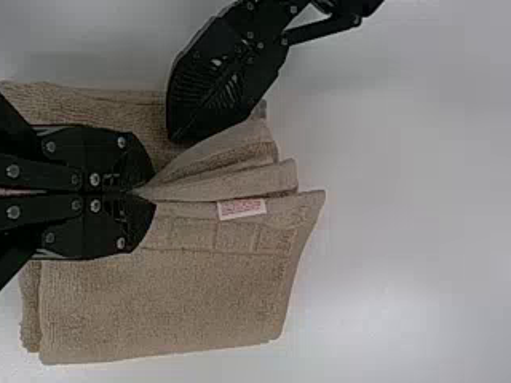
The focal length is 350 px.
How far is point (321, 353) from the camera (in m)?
0.352
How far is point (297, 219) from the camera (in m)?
0.264
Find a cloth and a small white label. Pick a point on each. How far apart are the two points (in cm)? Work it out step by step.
Cloth: pixel (187, 296), depth ≈ 26.3 cm
Small white label: pixel (235, 209), depth ≈ 22.2 cm
Difference across the image ≈ 7.9 cm
Depth difference = 26.3 − 22.2 = 4.1 cm
Straight-line distance = √(difference across the image² + depth difference²) = √(7.9² + 4.1²) = 8.9 cm
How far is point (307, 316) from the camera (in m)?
0.337
